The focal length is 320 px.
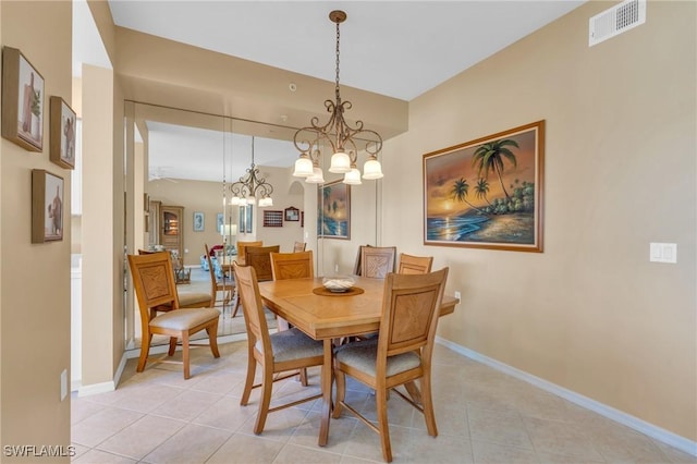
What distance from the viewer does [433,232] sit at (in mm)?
3621

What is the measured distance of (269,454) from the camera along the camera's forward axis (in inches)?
70.6

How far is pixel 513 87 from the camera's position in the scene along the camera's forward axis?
281cm

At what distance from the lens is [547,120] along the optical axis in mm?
2559

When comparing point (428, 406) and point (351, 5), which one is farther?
point (351, 5)

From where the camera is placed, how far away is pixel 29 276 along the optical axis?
1.13 m

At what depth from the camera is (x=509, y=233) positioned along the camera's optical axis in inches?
111

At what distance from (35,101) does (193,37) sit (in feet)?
6.68

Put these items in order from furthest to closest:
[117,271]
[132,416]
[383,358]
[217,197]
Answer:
[217,197] → [117,271] → [132,416] → [383,358]

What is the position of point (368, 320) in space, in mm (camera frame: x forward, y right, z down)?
(1731, 109, 479)

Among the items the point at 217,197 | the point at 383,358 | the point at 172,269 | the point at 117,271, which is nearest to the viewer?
the point at 383,358

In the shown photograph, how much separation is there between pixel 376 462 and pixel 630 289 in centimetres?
193

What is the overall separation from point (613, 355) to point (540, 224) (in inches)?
39.9

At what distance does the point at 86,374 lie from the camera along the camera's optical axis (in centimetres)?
241

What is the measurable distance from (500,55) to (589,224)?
5.63 ft

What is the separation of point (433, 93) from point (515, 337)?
8.81 feet

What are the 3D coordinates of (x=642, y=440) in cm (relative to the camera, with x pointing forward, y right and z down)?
(194, 177, 126)

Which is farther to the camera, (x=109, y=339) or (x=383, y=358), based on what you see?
(x=109, y=339)

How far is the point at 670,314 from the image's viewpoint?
1913 mm

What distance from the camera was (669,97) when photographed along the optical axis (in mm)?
1920

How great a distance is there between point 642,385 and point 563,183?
55.8 inches

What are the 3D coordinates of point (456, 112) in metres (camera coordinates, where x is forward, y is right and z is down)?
(3.37, 1.14, -1.25)

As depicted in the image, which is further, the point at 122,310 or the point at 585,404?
the point at 122,310
